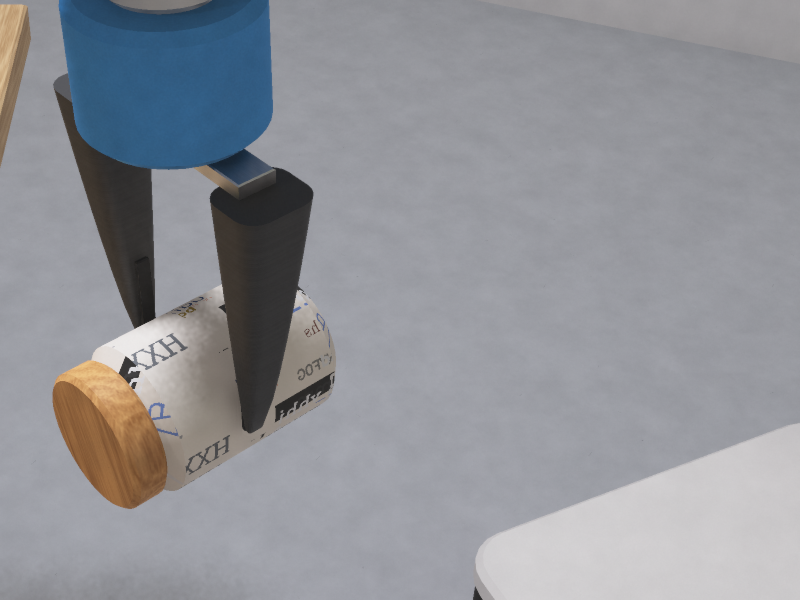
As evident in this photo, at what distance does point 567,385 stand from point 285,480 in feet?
1.522

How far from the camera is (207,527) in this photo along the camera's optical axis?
6.043 ft

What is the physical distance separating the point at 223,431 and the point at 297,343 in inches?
1.75

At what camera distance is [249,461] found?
194.1cm

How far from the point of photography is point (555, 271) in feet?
7.642

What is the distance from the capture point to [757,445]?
1.362 meters

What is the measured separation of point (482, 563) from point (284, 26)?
6.263 ft

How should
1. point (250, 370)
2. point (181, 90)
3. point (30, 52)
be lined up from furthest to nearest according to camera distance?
point (30, 52) → point (250, 370) → point (181, 90)

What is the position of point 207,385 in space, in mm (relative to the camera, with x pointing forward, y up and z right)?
(515, -31, -70)

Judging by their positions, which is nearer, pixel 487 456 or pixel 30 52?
pixel 487 456

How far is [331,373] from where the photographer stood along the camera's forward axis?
1.805ft

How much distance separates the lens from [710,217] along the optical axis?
2.484 meters

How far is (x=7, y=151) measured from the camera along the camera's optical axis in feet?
8.194

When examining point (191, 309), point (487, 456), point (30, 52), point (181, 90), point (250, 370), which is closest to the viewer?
point (181, 90)

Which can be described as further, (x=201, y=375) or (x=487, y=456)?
(x=487, y=456)

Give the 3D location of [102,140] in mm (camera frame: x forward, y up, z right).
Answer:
(444, 50, -93)

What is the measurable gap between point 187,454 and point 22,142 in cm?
212.5

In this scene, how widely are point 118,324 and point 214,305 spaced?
5.422ft

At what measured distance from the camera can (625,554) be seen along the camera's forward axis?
1.242m

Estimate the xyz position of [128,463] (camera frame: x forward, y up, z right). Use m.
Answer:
(0.501, -0.058, -0.096)

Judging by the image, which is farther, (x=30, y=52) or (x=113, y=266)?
(x=30, y=52)

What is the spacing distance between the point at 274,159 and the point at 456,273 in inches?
17.46

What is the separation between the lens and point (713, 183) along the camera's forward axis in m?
2.571
